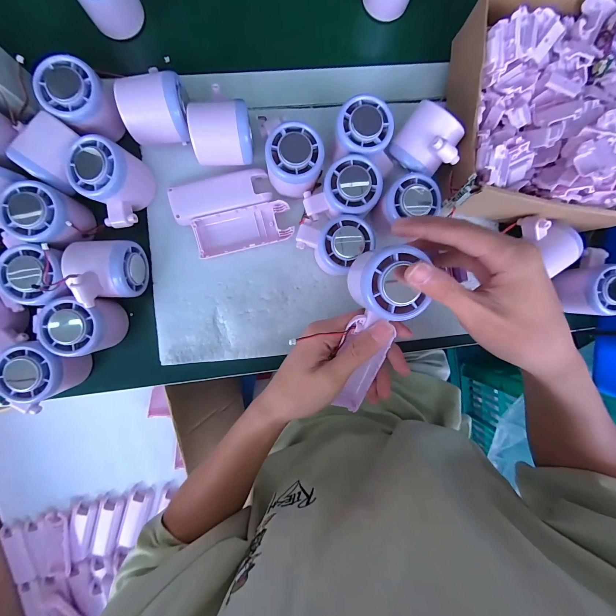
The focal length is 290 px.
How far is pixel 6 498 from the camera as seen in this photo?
0.535m

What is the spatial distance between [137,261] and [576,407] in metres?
0.404

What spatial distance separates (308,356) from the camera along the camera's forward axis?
0.239 metres

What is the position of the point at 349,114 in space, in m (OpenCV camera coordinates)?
(0.039, -0.185, 0.276)

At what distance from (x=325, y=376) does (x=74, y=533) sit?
0.644 meters

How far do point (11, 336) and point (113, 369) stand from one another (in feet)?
0.315

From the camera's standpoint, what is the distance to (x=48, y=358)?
26.5 centimetres

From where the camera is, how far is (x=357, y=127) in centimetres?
27.6

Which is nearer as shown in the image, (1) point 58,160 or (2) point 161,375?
(1) point 58,160

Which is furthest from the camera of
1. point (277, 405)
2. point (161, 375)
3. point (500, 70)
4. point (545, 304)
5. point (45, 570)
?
point (45, 570)

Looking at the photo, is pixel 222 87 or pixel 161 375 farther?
pixel 161 375

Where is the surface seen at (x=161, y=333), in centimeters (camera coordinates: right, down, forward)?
(-16.1, 2.8, 31.7)

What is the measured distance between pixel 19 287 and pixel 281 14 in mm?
461

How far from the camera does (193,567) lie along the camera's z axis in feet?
0.726

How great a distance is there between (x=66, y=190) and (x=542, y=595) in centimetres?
47.3

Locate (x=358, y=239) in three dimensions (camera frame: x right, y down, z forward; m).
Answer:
(0.048, -0.066, 0.277)

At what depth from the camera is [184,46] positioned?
1.178 ft

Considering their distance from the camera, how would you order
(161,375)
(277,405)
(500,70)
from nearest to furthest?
(277,405) → (500,70) → (161,375)

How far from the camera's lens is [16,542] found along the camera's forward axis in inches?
20.68

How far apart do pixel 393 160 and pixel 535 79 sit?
0.491 ft

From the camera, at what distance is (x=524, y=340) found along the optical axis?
202 millimetres

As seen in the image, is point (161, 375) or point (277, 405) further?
point (161, 375)

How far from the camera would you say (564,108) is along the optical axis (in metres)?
0.280
